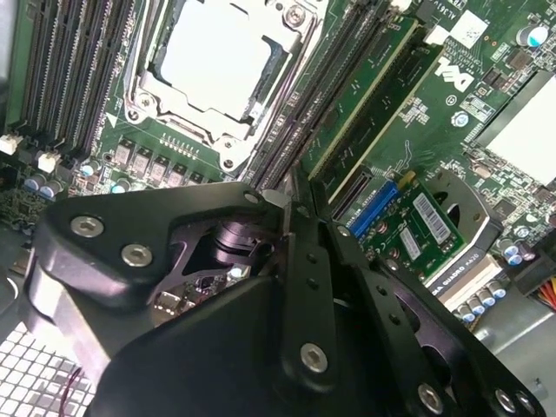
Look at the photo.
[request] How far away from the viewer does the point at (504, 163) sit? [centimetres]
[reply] approx. 18.6 centimetres
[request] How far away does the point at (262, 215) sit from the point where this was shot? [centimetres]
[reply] approx. 12.0 centimetres
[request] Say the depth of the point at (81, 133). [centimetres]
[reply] approx. 18.5 centimetres
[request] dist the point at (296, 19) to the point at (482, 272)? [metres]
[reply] approx. 0.180 metres
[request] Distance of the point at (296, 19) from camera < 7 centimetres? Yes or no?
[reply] no
